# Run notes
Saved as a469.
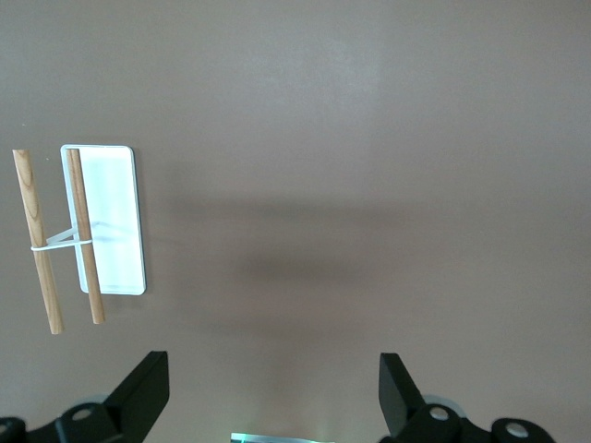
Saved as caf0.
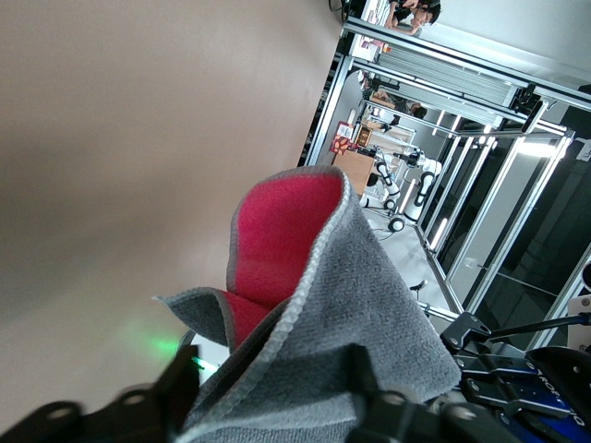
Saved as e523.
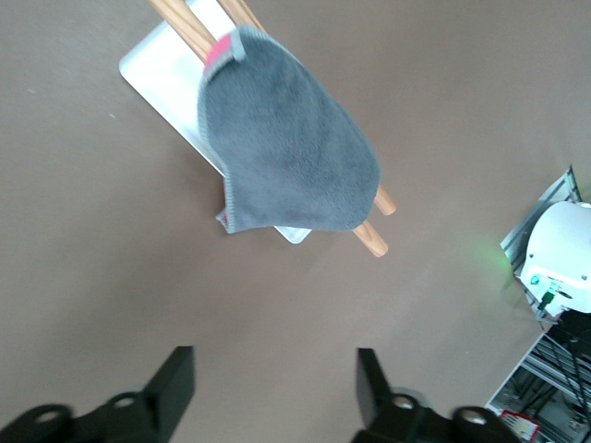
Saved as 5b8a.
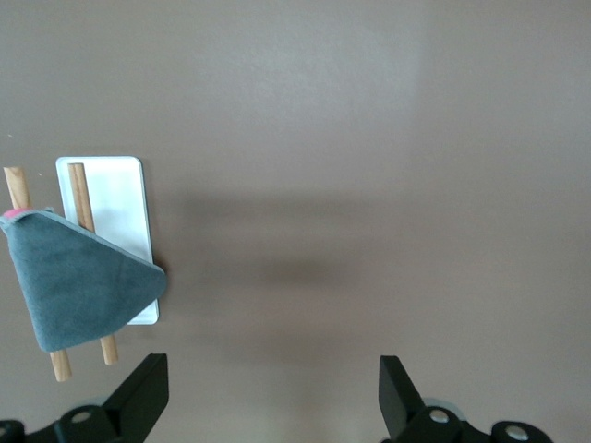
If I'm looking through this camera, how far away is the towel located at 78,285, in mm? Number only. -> 379
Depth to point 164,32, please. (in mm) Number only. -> 424
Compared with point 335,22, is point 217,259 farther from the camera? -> Yes.
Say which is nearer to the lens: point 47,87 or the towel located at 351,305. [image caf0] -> towel located at 351,305
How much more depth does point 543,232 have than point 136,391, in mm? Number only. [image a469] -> 423
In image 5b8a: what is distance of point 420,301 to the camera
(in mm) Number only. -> 525
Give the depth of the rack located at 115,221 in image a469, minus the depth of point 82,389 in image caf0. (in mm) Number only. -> 79
